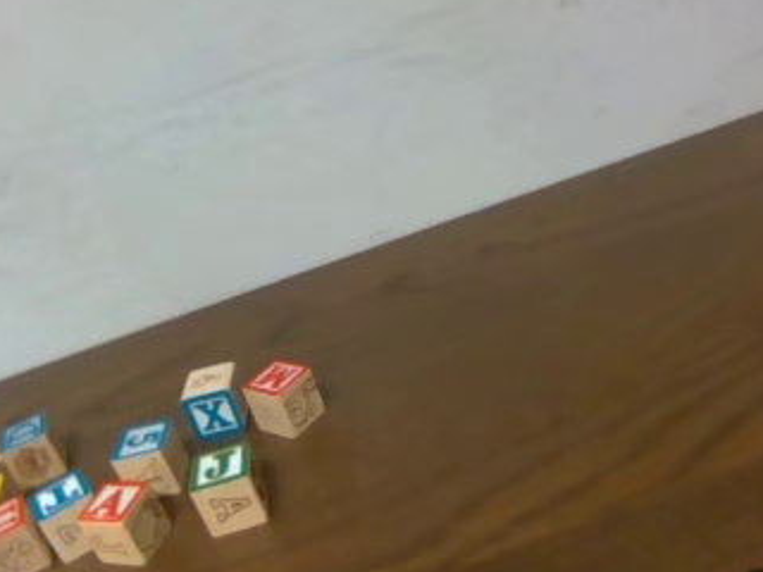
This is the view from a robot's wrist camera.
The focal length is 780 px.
**Question:** Would the block at pixel (x=127, y=527) survive a crop that discards the left half of the image?
**Answer:** no

**Question:** To drag the block at pixel (x=127, y=527) toward the middle of the image, which side of it do you hold, left or right?
**Answer:** right

